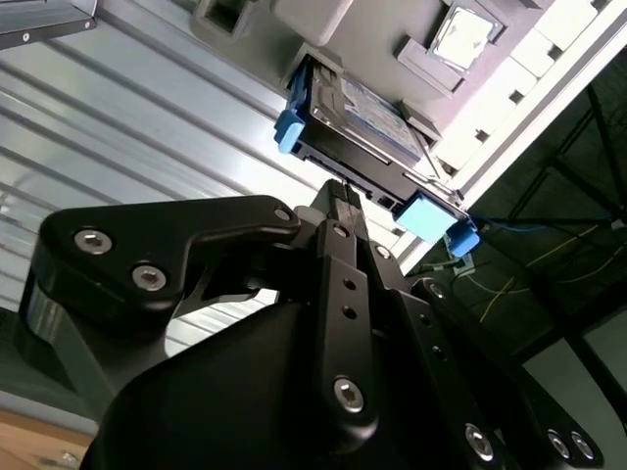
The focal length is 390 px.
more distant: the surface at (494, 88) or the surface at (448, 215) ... surface at (494, 88)
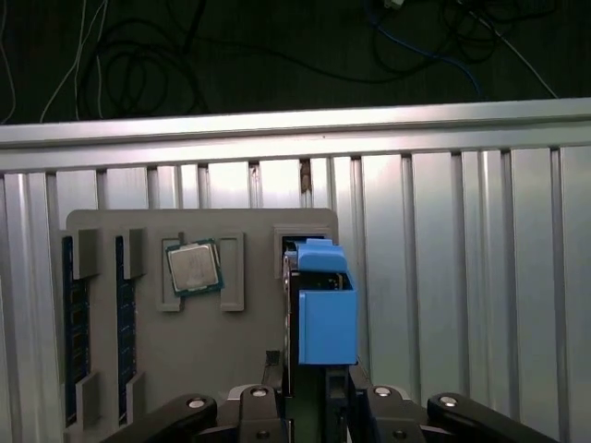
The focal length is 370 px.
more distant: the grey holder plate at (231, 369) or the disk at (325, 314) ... grey holder plate
